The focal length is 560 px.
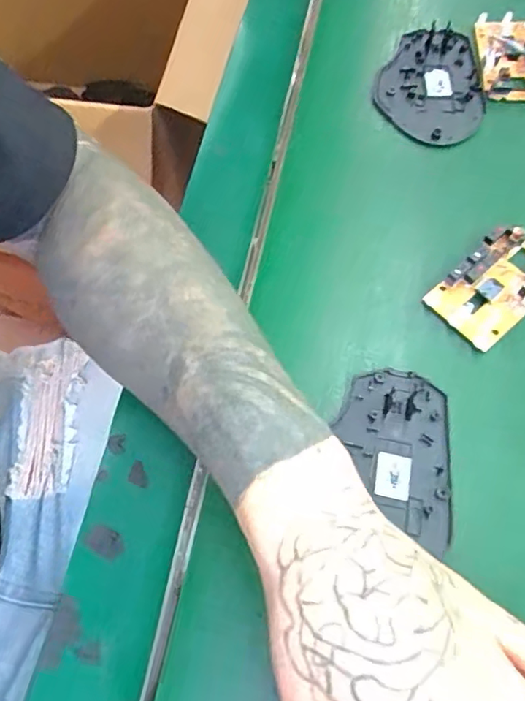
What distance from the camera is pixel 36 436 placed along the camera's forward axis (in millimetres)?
455

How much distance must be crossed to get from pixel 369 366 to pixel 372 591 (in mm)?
131

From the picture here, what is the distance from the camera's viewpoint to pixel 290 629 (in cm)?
21.4

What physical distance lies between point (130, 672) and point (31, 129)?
0.253 meters

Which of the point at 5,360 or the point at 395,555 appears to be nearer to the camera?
the point at 395,555

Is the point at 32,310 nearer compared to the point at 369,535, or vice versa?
the point at 369,535

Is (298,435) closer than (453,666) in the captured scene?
No

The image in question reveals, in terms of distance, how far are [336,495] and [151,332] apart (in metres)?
0.106

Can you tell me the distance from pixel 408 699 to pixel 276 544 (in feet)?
0.211

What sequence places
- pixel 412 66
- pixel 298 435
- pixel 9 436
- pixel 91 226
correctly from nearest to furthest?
1. pixel 298 435
2. pixel 91 226
3. pixel 412 66
4. pixel 9 436

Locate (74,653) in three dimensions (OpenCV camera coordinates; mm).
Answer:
(-85, 136, 260)

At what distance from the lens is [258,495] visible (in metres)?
0.224

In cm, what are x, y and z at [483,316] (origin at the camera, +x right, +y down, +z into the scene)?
(12.4, -2.0, 32.4)

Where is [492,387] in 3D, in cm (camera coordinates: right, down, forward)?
(12.3, 1.9, 31.0)

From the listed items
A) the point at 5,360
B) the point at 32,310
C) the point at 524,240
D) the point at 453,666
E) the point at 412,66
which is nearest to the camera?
the point at 453,666

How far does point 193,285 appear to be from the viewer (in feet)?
0.865

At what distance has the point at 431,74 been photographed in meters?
0.398

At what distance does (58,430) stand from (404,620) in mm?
335

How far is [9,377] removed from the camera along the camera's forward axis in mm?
468

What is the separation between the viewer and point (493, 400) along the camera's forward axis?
12.10 inches

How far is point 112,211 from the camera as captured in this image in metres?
0.274

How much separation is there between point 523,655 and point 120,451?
19.8 centimetres

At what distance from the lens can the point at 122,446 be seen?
0.298 m
